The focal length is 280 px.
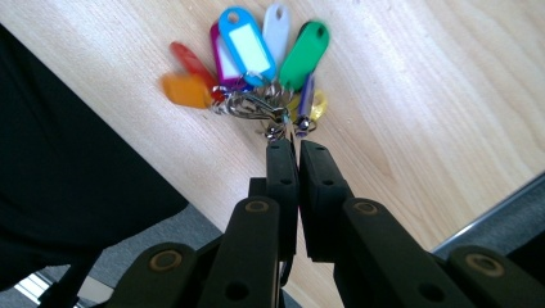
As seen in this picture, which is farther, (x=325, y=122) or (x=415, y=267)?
(x=325, y=122)

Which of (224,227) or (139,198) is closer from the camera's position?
(224,227)

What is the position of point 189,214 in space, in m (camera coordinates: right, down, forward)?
(-0.268, 0.199, 0.907)

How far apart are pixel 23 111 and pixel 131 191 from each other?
0.112m

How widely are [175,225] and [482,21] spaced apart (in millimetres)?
920

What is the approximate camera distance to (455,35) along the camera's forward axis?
19.4cm

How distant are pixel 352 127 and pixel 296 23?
0.273 feet

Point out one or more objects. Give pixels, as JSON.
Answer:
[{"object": "metal ring", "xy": [250, 107]}]

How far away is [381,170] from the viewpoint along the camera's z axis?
8.63 inches

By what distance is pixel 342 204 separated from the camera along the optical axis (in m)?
0.073

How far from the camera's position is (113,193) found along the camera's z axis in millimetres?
278

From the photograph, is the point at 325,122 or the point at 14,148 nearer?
the point at 325,122

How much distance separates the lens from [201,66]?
183 millimetres

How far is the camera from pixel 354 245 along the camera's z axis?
0.064 meters

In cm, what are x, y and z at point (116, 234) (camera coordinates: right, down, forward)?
(-17.3, 8.9, 30.8)

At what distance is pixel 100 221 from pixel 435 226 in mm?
321

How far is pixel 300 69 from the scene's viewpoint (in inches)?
7.17

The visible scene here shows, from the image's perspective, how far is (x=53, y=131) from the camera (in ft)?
0.796
